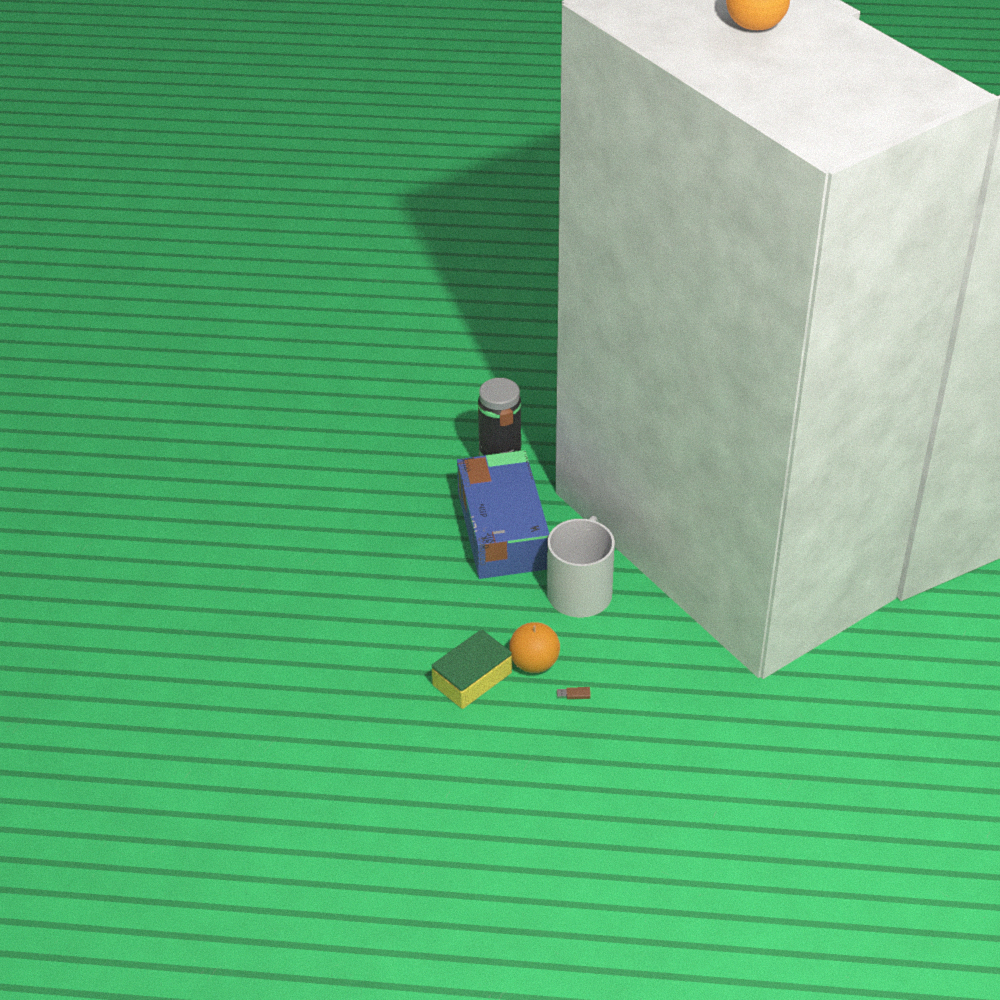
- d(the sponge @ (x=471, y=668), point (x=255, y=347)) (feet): 2.6
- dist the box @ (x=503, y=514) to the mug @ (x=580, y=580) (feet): 0.5
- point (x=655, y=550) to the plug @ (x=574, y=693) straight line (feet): 0.8
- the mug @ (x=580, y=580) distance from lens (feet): 7.6
